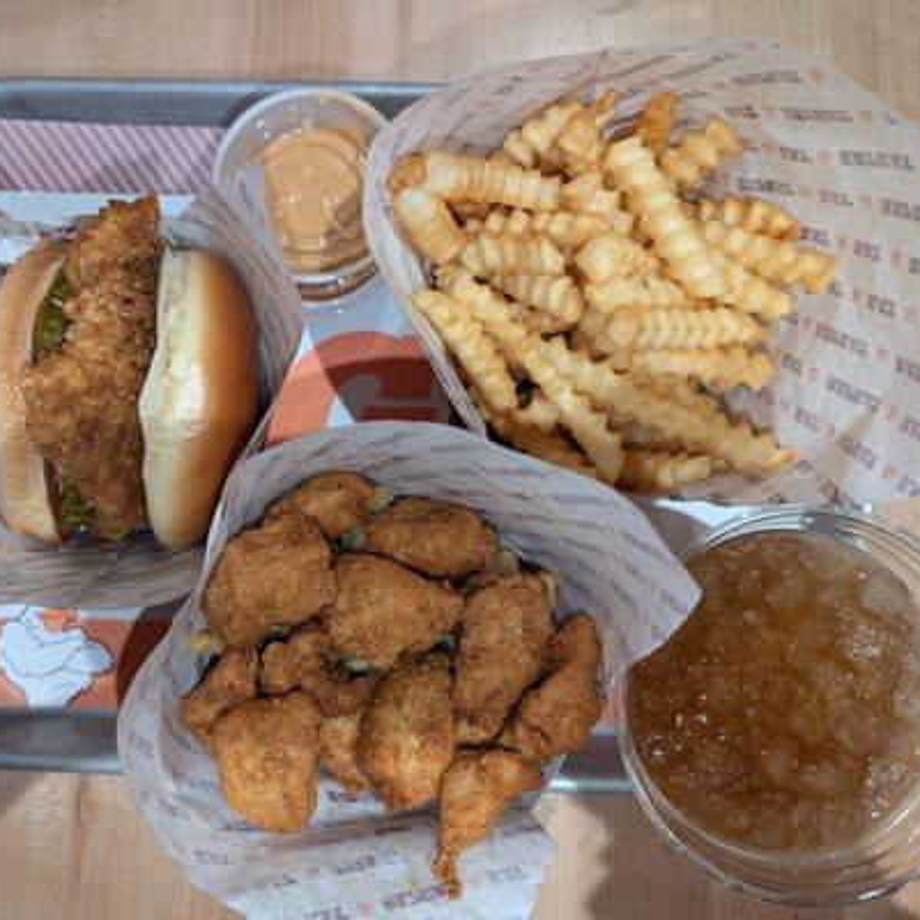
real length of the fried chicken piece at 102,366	0.104 meters
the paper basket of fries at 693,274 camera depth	0.529 meters
